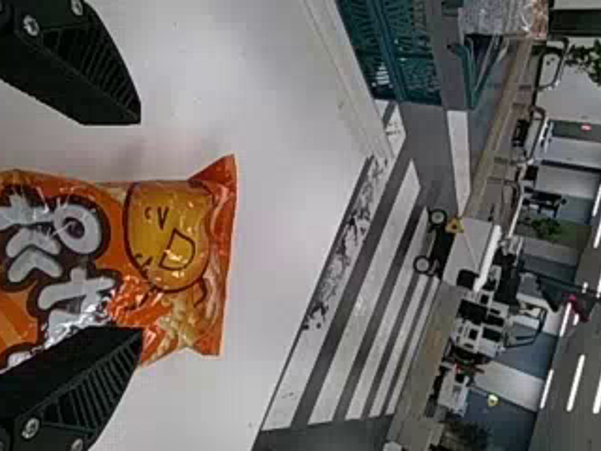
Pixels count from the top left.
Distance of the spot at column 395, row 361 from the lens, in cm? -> 498.6 centimetres
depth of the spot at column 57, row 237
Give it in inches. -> 8.0 inches
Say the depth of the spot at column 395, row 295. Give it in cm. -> 415.7 centimetres
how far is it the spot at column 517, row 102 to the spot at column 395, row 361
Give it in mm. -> 5446 millimetres
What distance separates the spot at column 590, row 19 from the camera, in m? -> 7.423 metres
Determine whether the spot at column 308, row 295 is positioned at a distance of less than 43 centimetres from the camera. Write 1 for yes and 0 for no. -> 0
